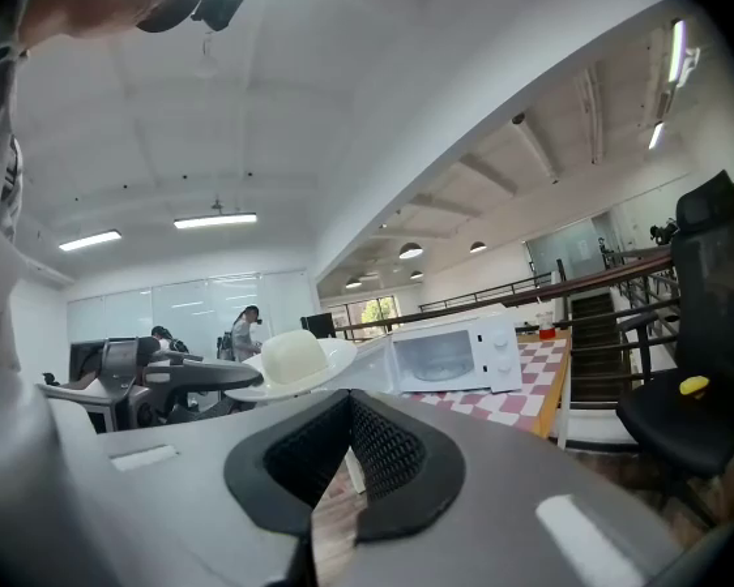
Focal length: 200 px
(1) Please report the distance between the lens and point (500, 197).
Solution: 4.82 meters
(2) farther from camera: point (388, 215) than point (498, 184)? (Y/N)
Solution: N
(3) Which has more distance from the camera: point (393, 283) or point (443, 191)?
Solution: Point (393, 283)
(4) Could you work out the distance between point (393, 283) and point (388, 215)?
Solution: 3.96 meters
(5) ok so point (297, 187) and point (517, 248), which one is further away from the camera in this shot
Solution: Point (517, 248)
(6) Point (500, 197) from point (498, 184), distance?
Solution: 0.66 meters
